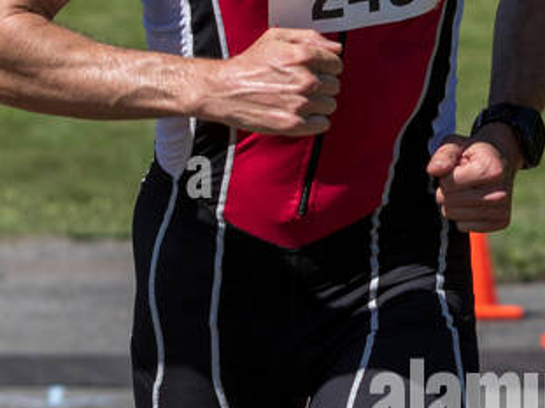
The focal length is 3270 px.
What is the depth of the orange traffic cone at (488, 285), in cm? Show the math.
Endpoints: (470, 235), (513, 321)
Real span ≈ 36.9 cm
Apparent span = √((513 − 470)² + (321 − 235)²) = 96 px
Distance = focal length × real span ÷ apparent span = 3270 × 36.9 ÷ 96 = 1256.9 cm
